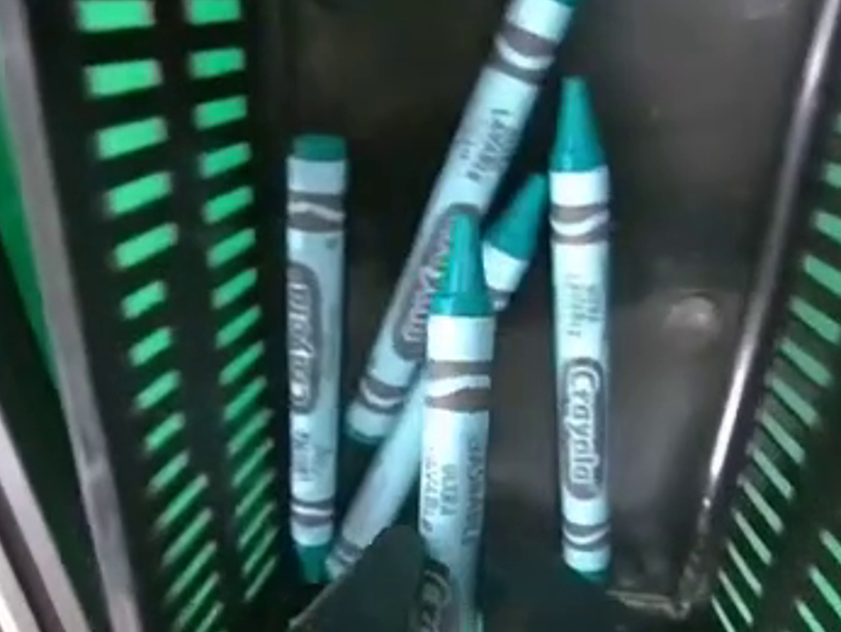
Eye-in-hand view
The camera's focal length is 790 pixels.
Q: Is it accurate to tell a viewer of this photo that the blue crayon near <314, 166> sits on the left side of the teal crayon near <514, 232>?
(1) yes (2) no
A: 1
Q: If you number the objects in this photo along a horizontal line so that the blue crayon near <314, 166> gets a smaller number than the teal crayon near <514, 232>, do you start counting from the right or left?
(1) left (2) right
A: 1
